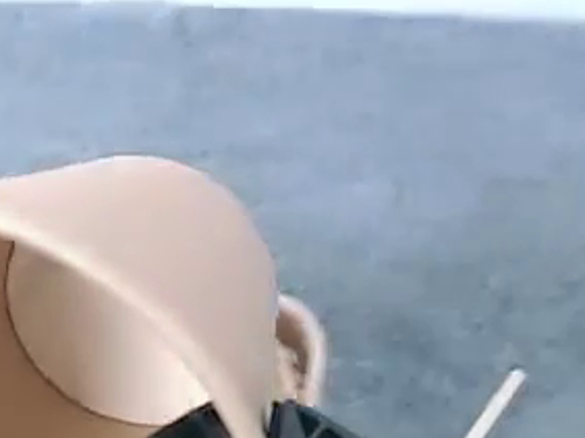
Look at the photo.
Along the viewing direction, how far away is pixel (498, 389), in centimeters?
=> 38.4 cm
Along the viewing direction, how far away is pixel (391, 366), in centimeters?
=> 39.5 cm
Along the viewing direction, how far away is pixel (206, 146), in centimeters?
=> 46.4 cm
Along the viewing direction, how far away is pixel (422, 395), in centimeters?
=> 38.6 cm
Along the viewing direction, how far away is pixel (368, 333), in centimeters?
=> 40.4 cm
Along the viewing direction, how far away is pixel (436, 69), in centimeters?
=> 47.4 cm
